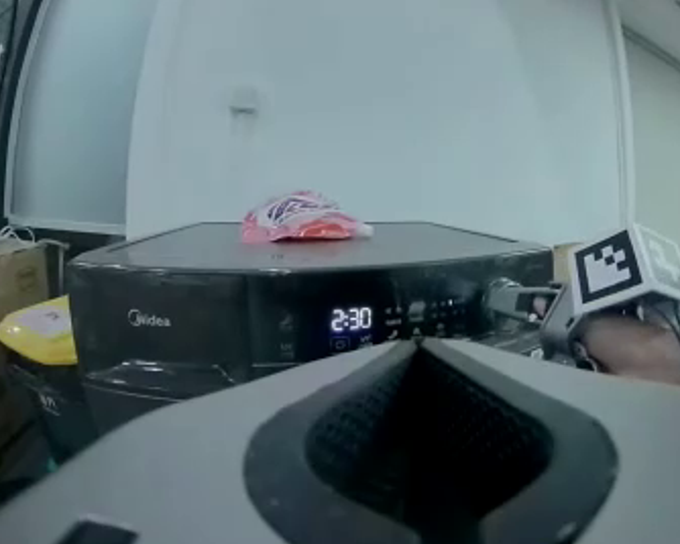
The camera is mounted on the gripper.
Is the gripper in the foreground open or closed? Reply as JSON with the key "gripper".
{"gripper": "closed"}
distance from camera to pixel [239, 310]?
30 centimetres
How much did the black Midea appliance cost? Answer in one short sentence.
I can't tell its price from the photo.
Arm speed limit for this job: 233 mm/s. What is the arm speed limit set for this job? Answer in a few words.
233 mm/s
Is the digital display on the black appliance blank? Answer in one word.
No
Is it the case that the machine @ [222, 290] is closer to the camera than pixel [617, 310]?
nope
